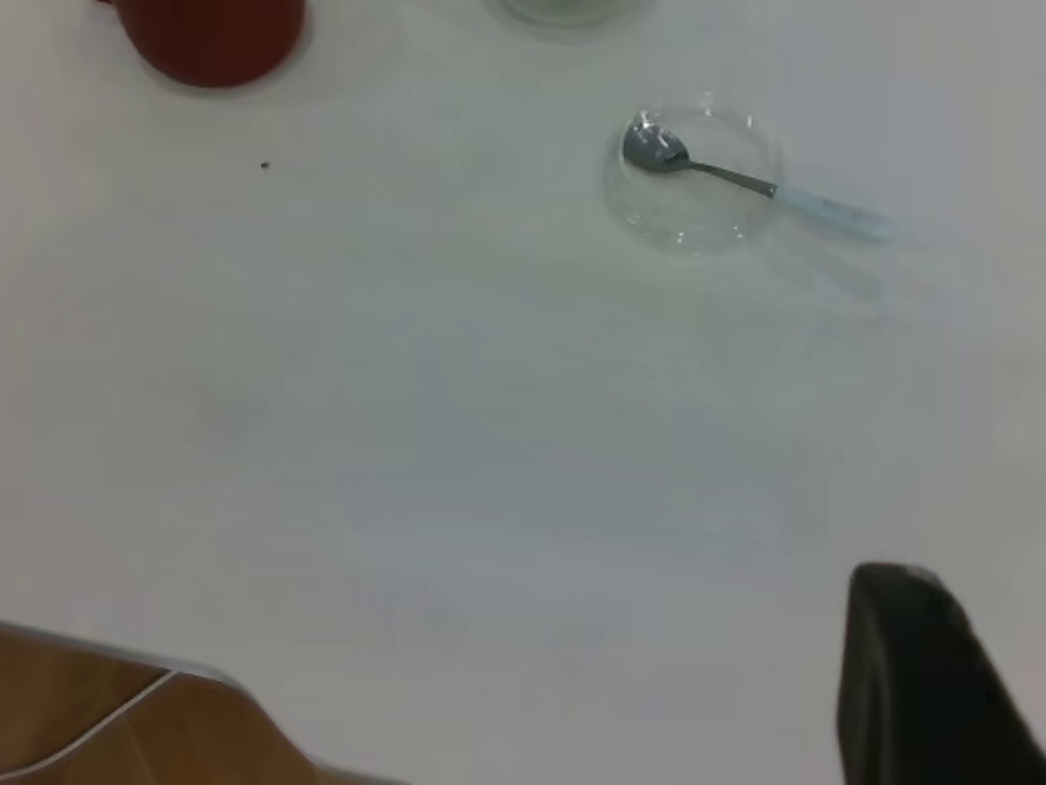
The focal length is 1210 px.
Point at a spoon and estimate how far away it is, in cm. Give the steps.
Pixel: (652, 148)
Edges: (626, 136), (879, 242)
Size in the image = sqrt((879 - 626)**2 + (242 - 136)**2) = 274 px
Actual size ~ 13.0 cm
Depth = focal length * actual size / size in the image = 1210 * 13.0 / 274 = 57.4 cm
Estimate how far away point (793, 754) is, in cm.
44.7
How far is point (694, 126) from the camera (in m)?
0.597
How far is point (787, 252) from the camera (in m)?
0.558
